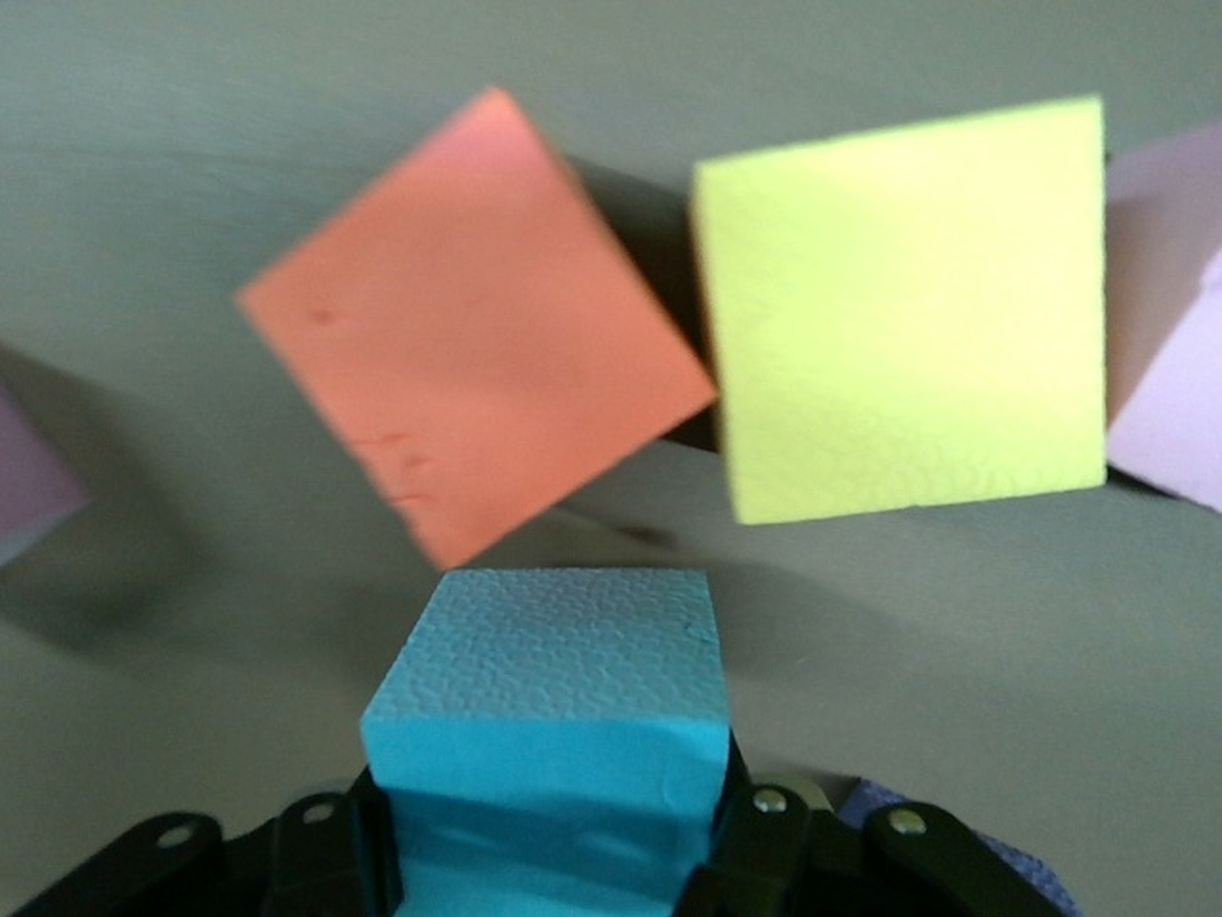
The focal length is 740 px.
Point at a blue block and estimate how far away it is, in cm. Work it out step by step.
Pixel: (545, 726)
Edges: (365, 743), (728, 743)
Apparent size = 728 - 365 = 363 px
Real size: about 6.1 cm
Distance from the camera = focal length * real size / apparent size = 740 * 6.1 / 363 = 12.4 cm
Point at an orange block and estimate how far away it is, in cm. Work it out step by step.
Pixel: (468, 325)
Edges: (368, 188), (586, 481)
Apparent size = sqrt((586 - 368)^2 + (481 - 188)^2) = 365 px
Real size: about 6.0 cm
Distance from the camera = focal length * real size / apparent size = 740 * 6.0 / 365 = 12.2 cm
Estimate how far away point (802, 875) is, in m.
0.097
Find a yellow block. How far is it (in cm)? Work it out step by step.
Pixel: (905, 276)
Edges: (714, 339), (1101, 290)
Apparent size = sqrt((1101 - 714)^2 + (339 - 290)^2) = 390 px
Real size: about 5.7 cm
Distance from the camera = focal length * real size / apparent size = 740 * 5.7 / 390 = 10.8 cm
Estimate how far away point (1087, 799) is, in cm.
19.4
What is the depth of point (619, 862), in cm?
13.1
